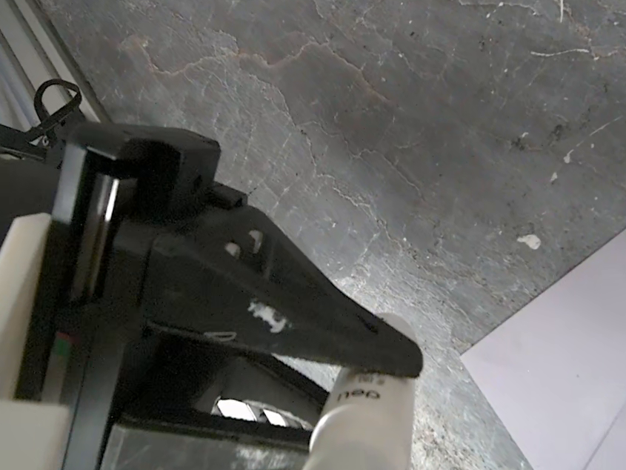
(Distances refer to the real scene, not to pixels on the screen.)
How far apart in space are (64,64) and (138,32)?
0.082m

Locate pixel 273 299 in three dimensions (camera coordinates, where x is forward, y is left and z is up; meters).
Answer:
(0.129, 0.009, -0.015)

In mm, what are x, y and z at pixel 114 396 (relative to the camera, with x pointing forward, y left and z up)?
(132, 49, -38)

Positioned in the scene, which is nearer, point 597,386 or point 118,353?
point 118,353

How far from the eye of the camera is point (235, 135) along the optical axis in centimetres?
39.1

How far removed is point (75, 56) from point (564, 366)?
1.547 feet

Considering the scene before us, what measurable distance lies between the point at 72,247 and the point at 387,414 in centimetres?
8.7

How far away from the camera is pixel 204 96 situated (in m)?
0.408

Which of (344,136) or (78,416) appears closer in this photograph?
(78,416)

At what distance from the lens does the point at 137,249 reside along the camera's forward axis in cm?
12.3

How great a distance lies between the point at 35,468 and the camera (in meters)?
0.072

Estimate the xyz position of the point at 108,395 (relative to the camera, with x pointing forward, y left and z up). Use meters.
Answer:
(0.130, 0.050, -0.037)

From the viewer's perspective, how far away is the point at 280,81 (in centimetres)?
37.7

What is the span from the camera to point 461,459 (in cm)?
29.6

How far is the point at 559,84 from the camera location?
288 mm

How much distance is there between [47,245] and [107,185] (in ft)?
0.064

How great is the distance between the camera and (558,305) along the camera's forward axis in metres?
0.277

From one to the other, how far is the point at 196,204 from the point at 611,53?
0.258 m

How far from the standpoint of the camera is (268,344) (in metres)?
0.131

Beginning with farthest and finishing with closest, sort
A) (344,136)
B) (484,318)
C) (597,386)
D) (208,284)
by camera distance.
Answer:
(344,136) > (484,318) > (597,386) > (208,284)

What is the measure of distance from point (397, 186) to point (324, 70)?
10.0 centimetres

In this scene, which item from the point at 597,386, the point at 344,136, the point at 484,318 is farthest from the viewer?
the point at 344,136

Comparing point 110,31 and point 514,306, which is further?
point 110,31
